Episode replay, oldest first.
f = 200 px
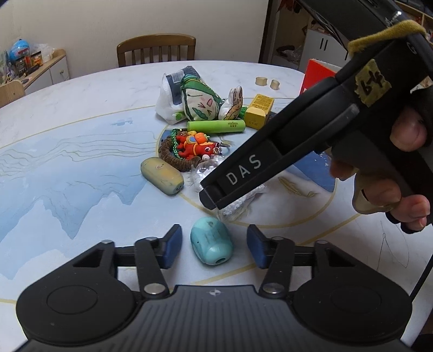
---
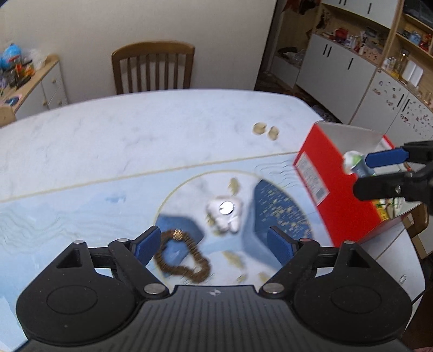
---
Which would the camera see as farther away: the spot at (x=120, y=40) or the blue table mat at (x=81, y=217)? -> the spot at (x=120, y=40)
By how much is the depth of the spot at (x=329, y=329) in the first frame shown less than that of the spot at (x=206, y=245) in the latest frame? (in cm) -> 23.0 cm
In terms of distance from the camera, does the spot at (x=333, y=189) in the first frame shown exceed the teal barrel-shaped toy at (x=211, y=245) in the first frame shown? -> yes
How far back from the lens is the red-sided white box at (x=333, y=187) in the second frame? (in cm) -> 28.9 cm
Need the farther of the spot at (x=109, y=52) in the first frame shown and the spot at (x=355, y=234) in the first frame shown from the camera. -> the spot at (x=109, y=52) in the first frame shown
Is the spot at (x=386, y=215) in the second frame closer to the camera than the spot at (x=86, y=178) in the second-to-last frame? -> no
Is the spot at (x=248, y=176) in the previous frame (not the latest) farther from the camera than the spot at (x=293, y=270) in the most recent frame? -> yes
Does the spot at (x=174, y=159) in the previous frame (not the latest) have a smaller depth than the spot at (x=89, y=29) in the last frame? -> yes
